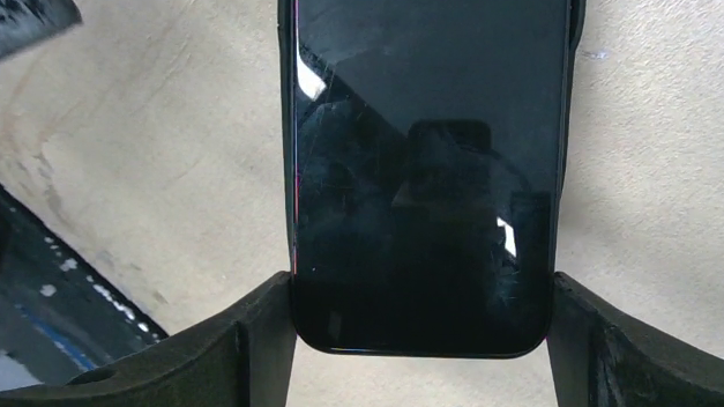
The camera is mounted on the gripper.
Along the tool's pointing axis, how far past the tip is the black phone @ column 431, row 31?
0.037 m
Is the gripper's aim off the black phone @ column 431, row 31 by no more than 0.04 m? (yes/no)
no
